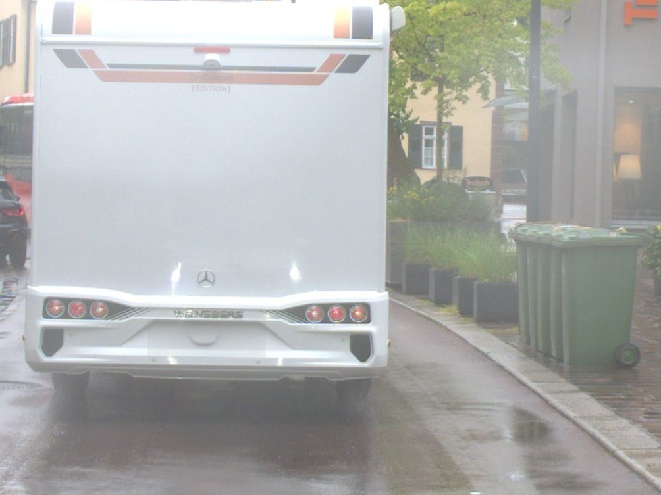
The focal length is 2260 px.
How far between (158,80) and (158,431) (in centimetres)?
210

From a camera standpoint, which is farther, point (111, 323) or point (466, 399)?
point (466, 399)

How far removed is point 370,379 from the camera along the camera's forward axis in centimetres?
1363

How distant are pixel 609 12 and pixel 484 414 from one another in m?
24.3

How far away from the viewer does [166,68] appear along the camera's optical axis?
13.6 meters

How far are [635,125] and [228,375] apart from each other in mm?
35021

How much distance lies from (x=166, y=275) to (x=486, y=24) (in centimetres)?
1751

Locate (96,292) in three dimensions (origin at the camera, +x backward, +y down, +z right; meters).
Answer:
(-13.57, 0.27, -1.41)

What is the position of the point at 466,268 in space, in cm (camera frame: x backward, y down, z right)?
(-2692, 25, 162)

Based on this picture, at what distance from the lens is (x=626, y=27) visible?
126 feet

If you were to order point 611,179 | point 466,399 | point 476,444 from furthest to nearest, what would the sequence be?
point 611,179, point 466,399, point 476,444

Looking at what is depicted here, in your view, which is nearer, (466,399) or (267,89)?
(267,89)

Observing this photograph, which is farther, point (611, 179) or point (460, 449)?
point (611, 179)

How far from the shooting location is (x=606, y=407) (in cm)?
1480

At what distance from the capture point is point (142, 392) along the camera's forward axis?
13.6m

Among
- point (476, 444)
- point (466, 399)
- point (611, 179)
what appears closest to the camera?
point (476, 444)

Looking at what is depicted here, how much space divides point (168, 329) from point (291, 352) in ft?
2.47

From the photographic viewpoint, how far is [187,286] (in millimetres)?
13602

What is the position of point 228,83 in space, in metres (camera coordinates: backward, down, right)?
(-13.60, -0.98, -0.61)

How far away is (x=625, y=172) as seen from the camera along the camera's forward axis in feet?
126

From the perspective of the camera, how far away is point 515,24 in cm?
3075

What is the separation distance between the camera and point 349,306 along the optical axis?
13554 millimetres

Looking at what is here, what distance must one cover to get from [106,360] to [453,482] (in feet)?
9.37
